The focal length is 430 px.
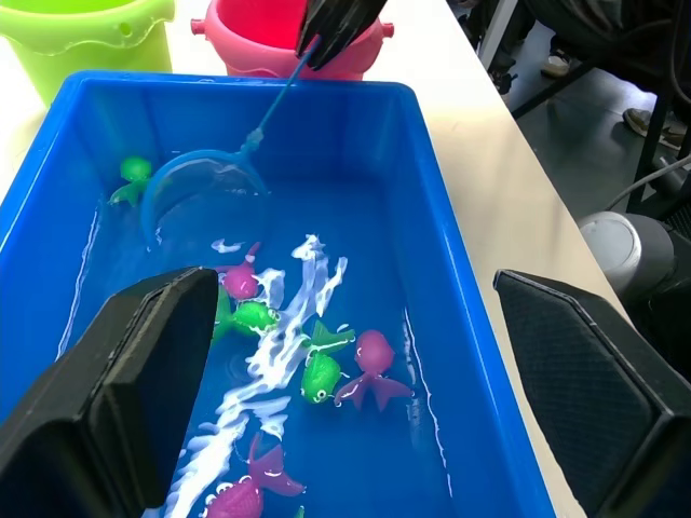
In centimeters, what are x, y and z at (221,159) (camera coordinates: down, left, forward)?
(-5.7, 6.8, 24.0)

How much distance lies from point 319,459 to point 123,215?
0.171 m

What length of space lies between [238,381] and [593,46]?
4.145ft

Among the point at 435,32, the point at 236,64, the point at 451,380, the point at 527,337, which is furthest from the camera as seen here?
the point at 435,32

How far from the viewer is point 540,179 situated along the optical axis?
0.343m

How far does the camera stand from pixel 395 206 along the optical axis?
0.825ft

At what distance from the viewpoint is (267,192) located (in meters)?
0.260

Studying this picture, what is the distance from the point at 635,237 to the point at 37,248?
418 millimetres

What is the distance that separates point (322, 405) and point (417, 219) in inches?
3.99

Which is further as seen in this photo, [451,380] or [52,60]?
[52,60]

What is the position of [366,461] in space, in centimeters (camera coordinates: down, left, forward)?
(8.7, -1.0, 18.3)

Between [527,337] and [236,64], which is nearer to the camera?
[527,337]

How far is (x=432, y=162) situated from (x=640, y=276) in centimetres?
25.2

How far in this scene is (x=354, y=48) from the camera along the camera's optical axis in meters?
0.235

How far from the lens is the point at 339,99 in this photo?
23.2 cm

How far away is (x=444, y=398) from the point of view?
0.586 feet

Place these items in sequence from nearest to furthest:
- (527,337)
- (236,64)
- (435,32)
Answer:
(527,337), (236,64), (435,32)

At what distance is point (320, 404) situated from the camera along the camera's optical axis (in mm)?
195

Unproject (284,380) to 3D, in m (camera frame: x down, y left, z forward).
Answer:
(0.056, 0.027, 0.198)

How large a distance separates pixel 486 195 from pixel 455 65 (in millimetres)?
191

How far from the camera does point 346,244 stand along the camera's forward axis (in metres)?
0.253

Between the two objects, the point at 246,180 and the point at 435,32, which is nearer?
the point at 246,180

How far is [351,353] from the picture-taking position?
210 mm
